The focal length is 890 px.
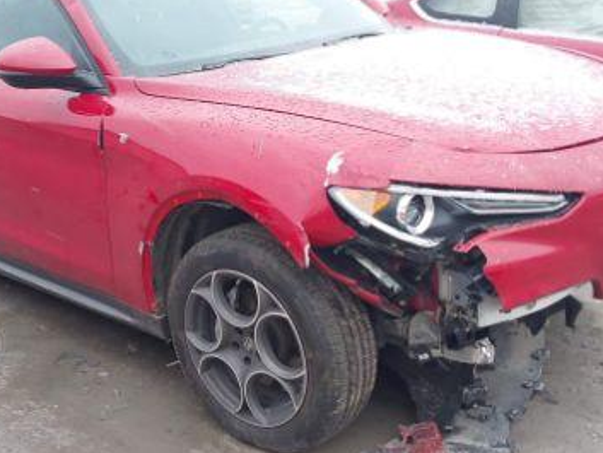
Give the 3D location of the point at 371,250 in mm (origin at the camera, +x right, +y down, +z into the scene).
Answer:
(215, 75, 2779)

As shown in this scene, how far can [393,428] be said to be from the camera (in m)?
3.41

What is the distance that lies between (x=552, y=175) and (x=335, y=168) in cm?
66

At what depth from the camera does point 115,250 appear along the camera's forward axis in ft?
11.6

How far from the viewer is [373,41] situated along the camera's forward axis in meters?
3.97

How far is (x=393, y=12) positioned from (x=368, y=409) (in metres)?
4.29

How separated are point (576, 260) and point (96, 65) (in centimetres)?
193

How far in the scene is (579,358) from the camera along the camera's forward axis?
3.92m

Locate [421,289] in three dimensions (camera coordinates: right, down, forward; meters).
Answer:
(0.37, 0.20, 2.80)

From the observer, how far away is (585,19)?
19.8 ft

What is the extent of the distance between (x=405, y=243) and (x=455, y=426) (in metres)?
0.96

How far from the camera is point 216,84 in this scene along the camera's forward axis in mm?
3279

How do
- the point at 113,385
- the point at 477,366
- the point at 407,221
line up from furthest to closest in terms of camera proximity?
the point at 113,385
the point at 477,366
the point at 407,221

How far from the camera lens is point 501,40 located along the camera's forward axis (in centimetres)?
407

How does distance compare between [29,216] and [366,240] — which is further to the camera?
[29,216]

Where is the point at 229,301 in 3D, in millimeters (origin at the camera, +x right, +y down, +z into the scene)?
(-263, 275, 3228)

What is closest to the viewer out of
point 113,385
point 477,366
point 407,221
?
point 407,221

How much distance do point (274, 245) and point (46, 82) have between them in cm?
115

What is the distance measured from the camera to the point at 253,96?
10.3 ft

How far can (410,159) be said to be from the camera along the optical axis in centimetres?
270

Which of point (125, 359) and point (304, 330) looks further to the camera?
point (125, 359)

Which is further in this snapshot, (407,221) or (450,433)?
(450,433)

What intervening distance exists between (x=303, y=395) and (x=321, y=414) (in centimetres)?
9
